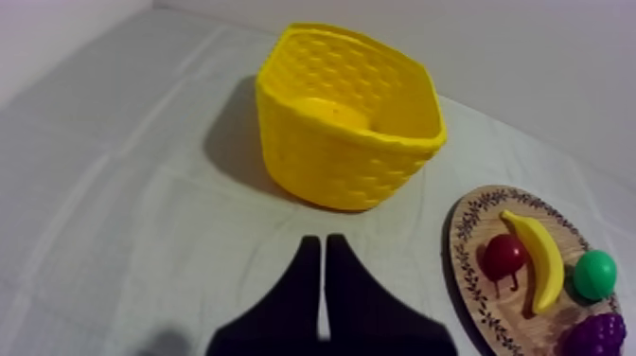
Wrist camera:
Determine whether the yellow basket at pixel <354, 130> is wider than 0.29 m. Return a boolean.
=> false
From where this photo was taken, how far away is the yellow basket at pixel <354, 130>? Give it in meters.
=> approximately 0.312 m
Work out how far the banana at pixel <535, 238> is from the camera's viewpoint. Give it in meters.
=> approximately 0.414 m
